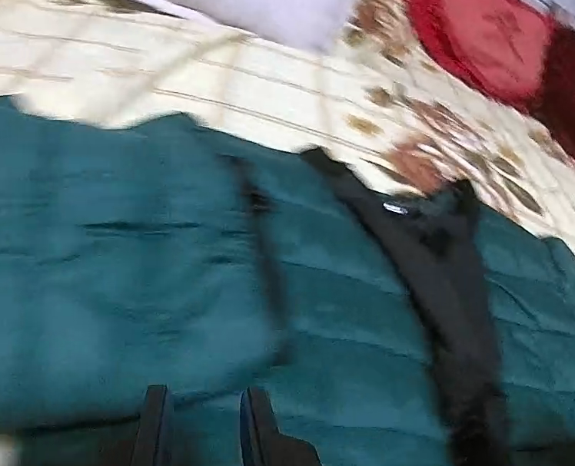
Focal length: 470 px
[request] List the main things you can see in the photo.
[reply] There is a teal quilted garment with dark trim, a patterned cloth, something red, something pale, and two dark gripper tips.
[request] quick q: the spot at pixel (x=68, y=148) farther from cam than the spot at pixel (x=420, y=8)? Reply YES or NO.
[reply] NO
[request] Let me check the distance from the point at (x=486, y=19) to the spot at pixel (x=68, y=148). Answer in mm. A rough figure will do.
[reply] 1031
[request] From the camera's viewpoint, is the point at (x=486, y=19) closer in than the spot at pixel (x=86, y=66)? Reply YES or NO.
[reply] NO
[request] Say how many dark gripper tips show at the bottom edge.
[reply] Two gripper tips
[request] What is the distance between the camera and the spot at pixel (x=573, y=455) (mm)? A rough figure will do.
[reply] 253
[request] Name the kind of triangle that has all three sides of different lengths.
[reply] A scalene triangle
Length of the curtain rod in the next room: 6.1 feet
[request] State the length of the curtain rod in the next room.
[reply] The curtain rod in the next room is 6.1 feet long.
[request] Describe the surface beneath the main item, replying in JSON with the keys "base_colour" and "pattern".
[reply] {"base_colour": "cream", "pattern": "brown floral or leafy print with lines"}
